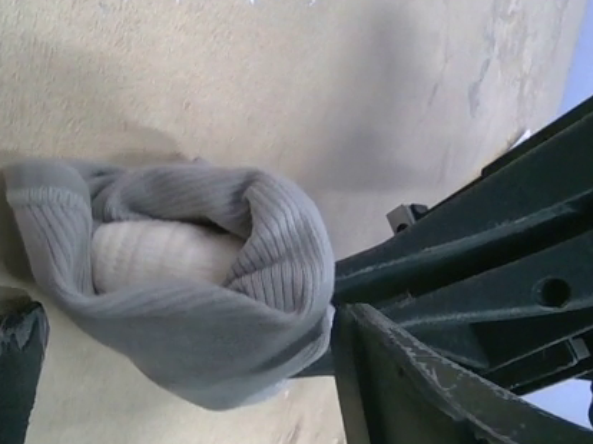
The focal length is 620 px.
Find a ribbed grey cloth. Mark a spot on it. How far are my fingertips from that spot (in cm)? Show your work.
Where the fingertips would meet: at (200, 318), depth ≈ 14.8 cm
Ribbed grey cloth: at (217, 340), depth ≈ 13.5 cm
Ahead = object depth - fingertip depth = 13.5 - 14.8 = -1.3 cm
Right of the fingertips ≈ 0.4 cm
Down from the fingertips ≈ 0.3 cm
Straight-line distance = sqrt(ahead^2 + right^2 + down^2) = sqrt((-1.3)^2 + 0.4^2 + 0.3^2) = 1.4 cm
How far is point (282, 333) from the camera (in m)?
0.13
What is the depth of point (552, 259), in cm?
16.5
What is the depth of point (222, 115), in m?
0.19
